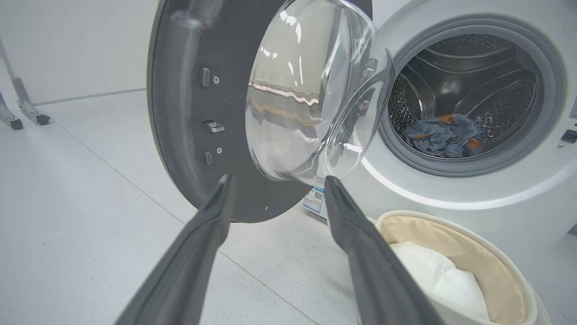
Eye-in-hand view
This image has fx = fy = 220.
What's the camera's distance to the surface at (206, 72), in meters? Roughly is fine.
0.20 m.
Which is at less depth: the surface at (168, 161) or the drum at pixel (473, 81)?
The surface at (168, 161).
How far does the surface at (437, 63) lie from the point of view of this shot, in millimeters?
710 mm.
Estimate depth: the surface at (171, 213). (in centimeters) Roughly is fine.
72 cm.
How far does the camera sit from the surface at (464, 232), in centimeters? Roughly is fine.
51 cm.
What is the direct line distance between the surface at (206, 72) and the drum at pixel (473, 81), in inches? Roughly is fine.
33 in.
